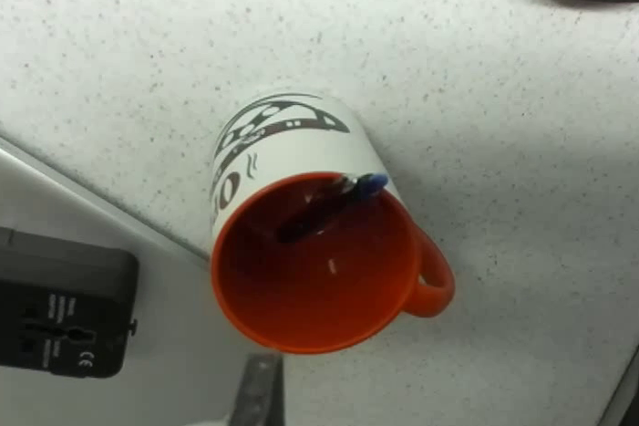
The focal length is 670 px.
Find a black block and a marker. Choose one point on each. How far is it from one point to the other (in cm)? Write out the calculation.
Black block: pixel (41, 304), depth: about 28.8 cm
Marker: pixel (320, 215), depth: about 26.5 cm
Offset in the image plane: about 12.5 cm
Depth offset = 28.8 - 26.5 = 2.3 cm
Total distance = sqrt(offset in the image plane^2 + depth offset^2) = sqrt(12.5^2 + 2.3^2) = 12.7 cm
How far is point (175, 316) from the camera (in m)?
0.35
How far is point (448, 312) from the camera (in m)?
0.41
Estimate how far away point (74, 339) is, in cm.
30.0
